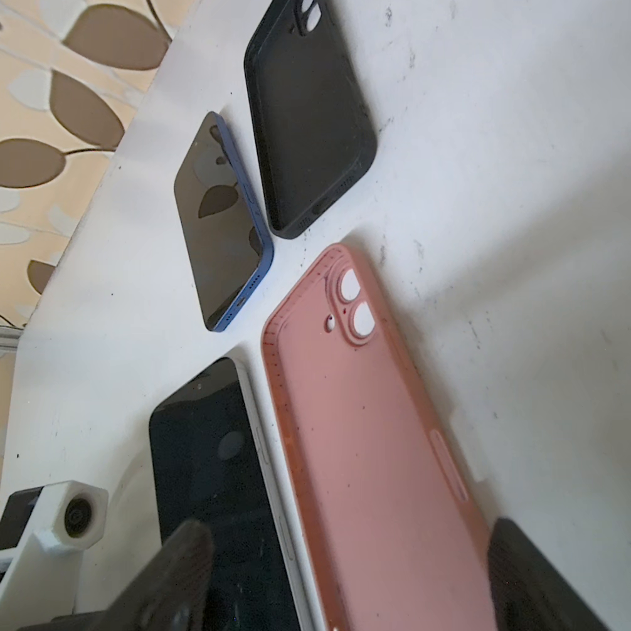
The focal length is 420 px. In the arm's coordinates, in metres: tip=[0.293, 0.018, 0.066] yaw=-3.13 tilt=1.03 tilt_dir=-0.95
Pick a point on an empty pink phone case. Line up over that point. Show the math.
Empty pink phone case: at (379, 479)
Where the gripper would land: (465, 516)
Gap right in the picture: about -0.035 m
Gap up in the picture: about 0.008 m
Picture right, in the arm's axes = (cos(yaw), sin(yaw)) = (cos(-3.13), sin(-3.13)) = (-1.000, -0.012)
Picture up, in the arm's axes = (-sin(yaw), cos(yaw)) = (0.012, -1.000)
Move = gap right * picture right + gap up * picture up = -0.035 * (-1.000, -0.012) + 0.008 * (0.012, -1.000) = (0.035, -0.008) m
New position = tip + move = (0.293, 0.018) + (0.035, -0.008) = (0.328, 0.010) m
Length of the move = sqrt(0.035^2 + (-0.008)^2) = 0.036 m
Lined up already (within 0.02 m)? 0.036 >= 0.02, so no
